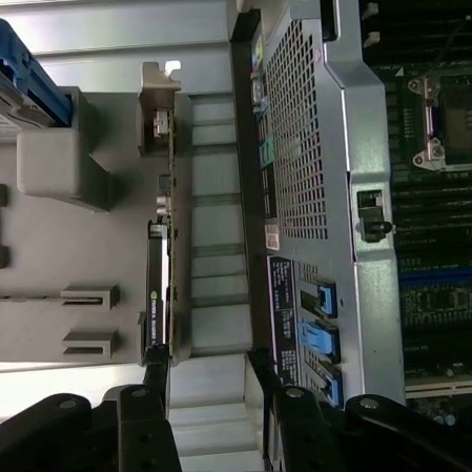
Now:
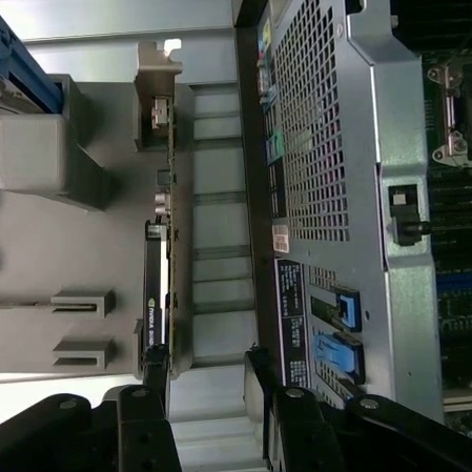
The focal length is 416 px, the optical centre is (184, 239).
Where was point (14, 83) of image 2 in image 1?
[31, 98]
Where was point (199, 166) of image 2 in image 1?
[197, 170]
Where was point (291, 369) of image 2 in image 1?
[282, 358]
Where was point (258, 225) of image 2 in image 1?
[251, 225]
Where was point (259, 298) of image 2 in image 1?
[252, 292]
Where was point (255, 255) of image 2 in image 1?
[249, 253]
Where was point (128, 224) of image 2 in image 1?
[132, 224]
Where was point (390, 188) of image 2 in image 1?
[358, 193]
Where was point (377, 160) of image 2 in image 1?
[348, 169]
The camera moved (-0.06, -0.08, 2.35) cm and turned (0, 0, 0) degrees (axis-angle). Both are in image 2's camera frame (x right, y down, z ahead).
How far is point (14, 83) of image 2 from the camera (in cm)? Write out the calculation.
In image 1: (31, 98)
Lens distortion: small
Corrected for the turn = (31, 98) rotated by (0, 0, 0) degrees = (31, 98)
Disparity in x = 31 − 14 = 17 px
Pixels from centre = 31 − 184 = -153 px
Depth = (focal length × move right − pixels from centre × move ahead) ÷ disparity = (416 × (-0.06) − (-153) × 2.35) ÷ 17 = (-24.96 − (-359.55)) ÷ 17 = 334.59 ÷ 17 = 19.7 cm
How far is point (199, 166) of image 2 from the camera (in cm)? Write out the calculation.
In image 1: (197, 170)
Lens distortion: small
Corrected for the turn = (197, 170) rotated by (0, 0, 0) degrees = (197, 170)
Disparity in y = 170 − 166 = 4 px, too small to triangulate
Depth ≈ 30.2 cm
